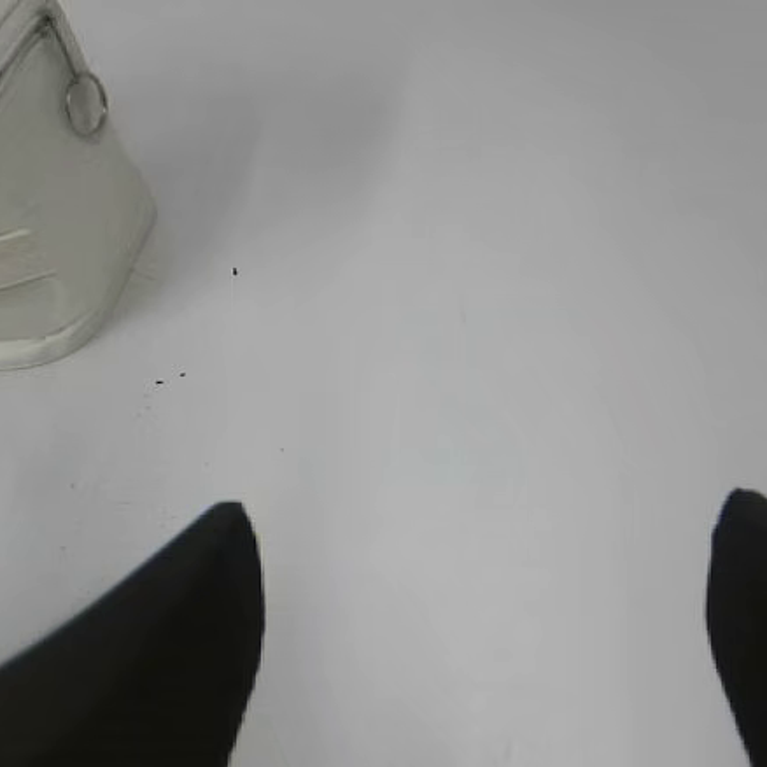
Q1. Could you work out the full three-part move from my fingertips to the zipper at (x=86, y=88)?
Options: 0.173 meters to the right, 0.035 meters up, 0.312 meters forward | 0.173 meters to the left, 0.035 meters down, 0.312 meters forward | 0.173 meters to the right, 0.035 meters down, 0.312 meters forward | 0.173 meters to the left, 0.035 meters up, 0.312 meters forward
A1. 0.173 meters to the left, 0.035 meters up, 0.312 meters forward

